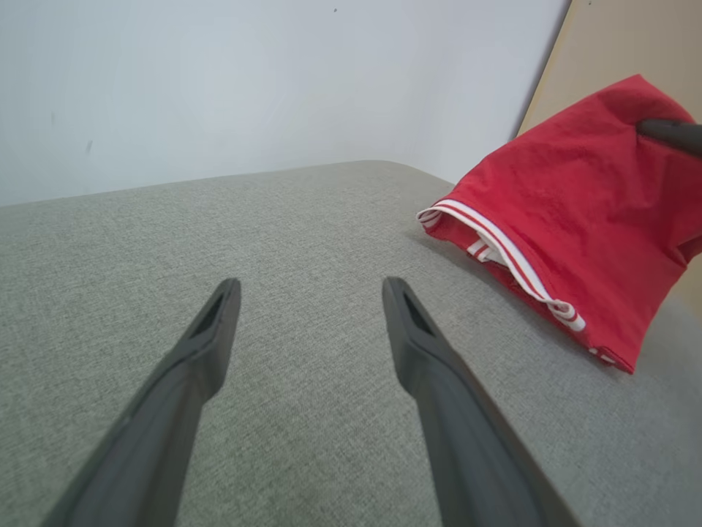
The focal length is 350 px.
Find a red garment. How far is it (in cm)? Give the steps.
Position in the image: (589, 209)
Endpoints: (517, 137), (677, 278)
Apparent size = √((677 - 517)² + (278 - 137)²) = 213 px
Actual size ≈ 15.3 cm
Depth = focal length × actual size / apparent size = 350 × 15.3 / 213 = 25.1 cm
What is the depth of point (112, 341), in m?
0.161
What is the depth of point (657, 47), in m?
0.725
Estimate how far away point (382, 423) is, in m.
0.157
